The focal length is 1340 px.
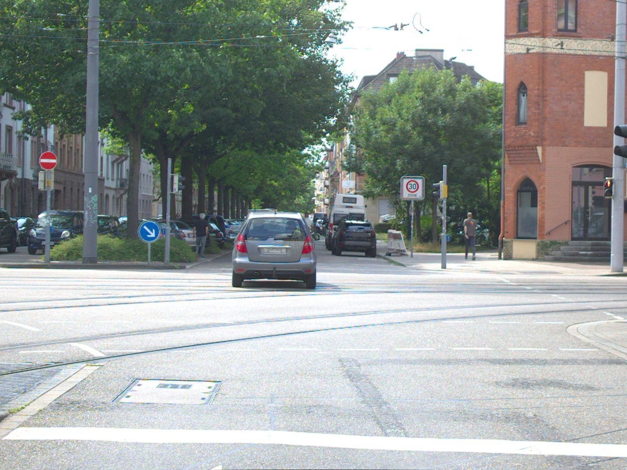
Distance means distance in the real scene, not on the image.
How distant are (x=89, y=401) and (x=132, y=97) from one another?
3725cm

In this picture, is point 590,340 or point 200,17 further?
point 200,17

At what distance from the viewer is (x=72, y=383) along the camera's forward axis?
11.6 metres

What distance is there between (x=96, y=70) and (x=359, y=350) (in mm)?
30067

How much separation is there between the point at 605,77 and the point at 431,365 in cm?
3773

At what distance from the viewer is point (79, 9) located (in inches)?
1774

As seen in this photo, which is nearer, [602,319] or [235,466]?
[235,466]

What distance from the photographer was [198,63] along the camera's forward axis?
42934 mm

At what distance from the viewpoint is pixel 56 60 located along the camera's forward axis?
44301 millimetres

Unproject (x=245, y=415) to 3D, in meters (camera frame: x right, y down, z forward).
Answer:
(-0.51, 1.35, 10.11)

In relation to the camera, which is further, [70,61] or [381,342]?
[70,61]

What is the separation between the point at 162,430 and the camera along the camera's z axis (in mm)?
9471

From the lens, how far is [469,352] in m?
15.4

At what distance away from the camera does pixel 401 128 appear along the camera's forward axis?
236 feet

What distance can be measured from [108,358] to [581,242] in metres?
37.7

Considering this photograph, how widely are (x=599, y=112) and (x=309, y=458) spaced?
4318 centimetres

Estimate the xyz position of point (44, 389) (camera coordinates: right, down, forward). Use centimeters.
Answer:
(-224, 127, 1117)

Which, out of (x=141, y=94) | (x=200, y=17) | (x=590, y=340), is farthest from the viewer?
(x=141, y=94)

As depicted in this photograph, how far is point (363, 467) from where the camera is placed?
8167 millimetres

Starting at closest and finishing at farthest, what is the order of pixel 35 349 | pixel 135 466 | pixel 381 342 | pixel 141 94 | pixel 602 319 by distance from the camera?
pixel 135 466 < pixel 35 349 < pixel 381 342 < pixel 602 319 < pixel 141 94

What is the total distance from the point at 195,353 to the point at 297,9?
43020mm

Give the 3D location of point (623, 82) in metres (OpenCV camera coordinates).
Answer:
(11.53, -5.65, 49.88)

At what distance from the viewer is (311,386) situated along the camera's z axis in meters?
12.0
